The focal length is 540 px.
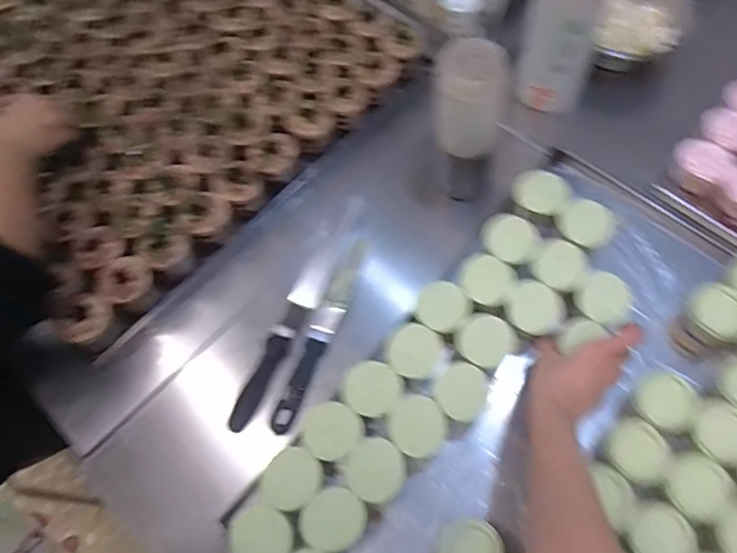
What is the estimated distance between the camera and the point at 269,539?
0.513 m

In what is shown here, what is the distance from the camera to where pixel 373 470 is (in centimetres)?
52.7

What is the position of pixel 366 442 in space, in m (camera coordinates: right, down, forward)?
(-0.001, 0.167, 0.540)

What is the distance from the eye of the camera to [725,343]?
1.806 ft

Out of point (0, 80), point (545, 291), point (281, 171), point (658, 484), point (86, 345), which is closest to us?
point (658, 484)

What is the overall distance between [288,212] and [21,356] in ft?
1.117

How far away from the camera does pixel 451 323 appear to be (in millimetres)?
576

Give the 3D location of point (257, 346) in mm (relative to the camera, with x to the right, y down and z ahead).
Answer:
(-130, 83, 647)

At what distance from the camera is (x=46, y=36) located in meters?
0.835

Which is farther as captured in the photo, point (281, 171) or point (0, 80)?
point (0, 80)

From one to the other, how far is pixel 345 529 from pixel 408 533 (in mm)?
88

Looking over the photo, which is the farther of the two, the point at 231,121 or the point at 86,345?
the point at 231,121

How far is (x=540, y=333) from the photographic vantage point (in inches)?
21.99

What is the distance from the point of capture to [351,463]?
534 millimetres

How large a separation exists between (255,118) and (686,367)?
2.004 feet

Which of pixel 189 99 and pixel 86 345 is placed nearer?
pixel 86 345

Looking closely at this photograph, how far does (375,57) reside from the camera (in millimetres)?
729

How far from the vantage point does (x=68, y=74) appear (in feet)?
2.647

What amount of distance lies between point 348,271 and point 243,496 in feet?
0.914

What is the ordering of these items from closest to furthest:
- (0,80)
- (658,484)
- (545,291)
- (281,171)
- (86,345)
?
1. (658,484)
2. (545,291)
3. (86,345)
4. (281,171)
5. (0,80)

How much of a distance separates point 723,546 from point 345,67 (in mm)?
691

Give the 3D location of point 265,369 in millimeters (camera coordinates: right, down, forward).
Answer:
(-119, 109, 638)

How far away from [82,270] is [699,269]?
2.435ft
